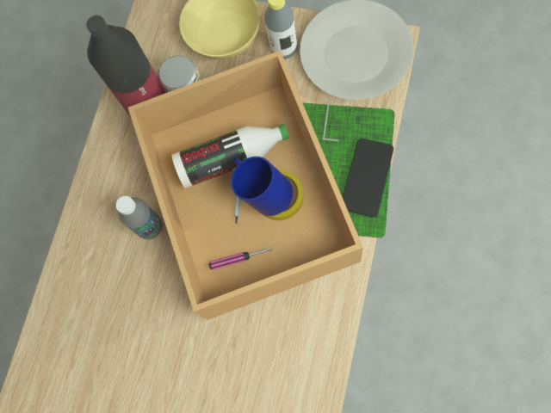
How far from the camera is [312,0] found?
83.29 inches

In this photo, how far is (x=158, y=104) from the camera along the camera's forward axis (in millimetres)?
1188

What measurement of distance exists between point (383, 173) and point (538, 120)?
94.6 centimetres

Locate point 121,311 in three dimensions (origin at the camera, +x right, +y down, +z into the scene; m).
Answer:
(-0.286, 0.196, 1.192)

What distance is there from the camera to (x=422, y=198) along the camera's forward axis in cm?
189.0

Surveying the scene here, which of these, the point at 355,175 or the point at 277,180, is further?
the point at 355,175

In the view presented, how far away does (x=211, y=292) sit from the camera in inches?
46.59

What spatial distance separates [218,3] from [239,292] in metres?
0.632

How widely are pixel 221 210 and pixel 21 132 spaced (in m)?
1.145

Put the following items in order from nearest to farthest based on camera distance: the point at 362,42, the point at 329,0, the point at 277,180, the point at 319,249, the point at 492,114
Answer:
1. the point at 277,180
2. the point at 319,249
3. the point at 362,42
4. the point at 492,114
5. the point at 329,0

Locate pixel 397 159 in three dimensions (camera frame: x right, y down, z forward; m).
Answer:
(0.368, -0.142, 1.931)

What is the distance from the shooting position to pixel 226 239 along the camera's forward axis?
120.9 cm

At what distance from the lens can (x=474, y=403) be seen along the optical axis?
5.629 ft

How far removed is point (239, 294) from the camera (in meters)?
1.062

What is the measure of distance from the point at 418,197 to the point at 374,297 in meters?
0.326

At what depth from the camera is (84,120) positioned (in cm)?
206.8

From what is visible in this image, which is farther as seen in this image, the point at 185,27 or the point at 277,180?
the point at 185,27
